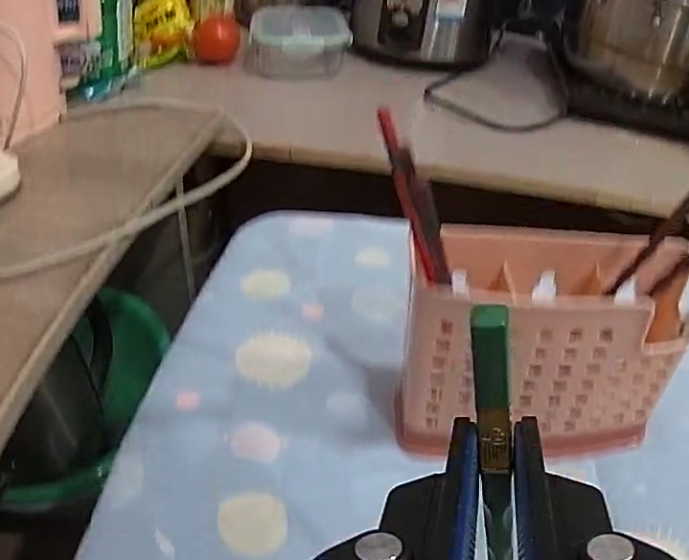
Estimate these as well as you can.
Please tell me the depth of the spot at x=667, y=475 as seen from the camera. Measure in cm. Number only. 36.4
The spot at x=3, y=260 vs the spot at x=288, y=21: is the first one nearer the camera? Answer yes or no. Yes.
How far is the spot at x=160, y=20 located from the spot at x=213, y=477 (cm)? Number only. 79.2
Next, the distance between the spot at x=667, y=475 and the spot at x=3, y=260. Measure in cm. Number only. 55.1
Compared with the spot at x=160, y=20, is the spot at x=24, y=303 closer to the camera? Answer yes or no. Yes.
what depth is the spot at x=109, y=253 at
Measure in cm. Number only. 46.0
